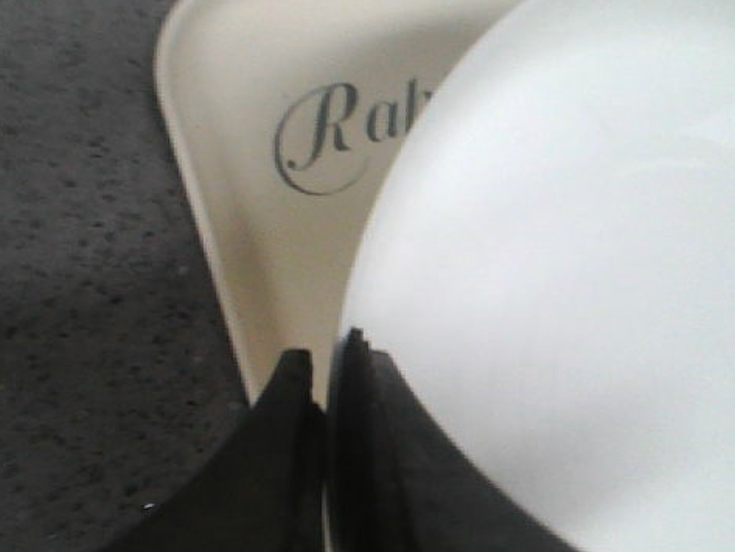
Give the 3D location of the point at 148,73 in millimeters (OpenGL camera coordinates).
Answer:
(-61, 56, -207)

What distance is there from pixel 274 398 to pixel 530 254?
7.5 cm

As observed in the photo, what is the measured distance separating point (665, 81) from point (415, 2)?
0.094 metres

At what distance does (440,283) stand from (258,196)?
0.078 m

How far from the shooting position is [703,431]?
183mm

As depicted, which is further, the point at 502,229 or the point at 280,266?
the point at 280,266

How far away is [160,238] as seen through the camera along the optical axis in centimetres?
20.2

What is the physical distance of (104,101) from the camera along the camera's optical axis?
0.664 ft

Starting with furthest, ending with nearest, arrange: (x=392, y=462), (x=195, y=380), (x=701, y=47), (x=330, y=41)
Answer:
(x=330, y=41), (x=195, y=380), (x=701, y=47), (x=392, y=462)

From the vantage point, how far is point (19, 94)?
0.196 m

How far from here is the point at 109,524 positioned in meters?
0.189

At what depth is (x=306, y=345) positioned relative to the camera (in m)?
0.208

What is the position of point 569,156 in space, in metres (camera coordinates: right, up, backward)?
(0.042, 0.025, -0.161)

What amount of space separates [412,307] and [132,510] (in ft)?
0.310

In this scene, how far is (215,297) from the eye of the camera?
0.671 ft

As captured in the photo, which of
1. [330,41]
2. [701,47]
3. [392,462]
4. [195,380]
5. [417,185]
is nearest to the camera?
[392,462]

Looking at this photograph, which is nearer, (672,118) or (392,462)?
(392,462)

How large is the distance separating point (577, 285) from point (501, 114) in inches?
1.61

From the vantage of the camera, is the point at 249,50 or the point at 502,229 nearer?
the point at 502,229

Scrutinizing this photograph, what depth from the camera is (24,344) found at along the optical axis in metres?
0.188

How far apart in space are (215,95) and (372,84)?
0.047 m

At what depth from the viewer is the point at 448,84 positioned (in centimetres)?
14.4

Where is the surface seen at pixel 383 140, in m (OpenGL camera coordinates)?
(0.005, 0.040, -0.224)
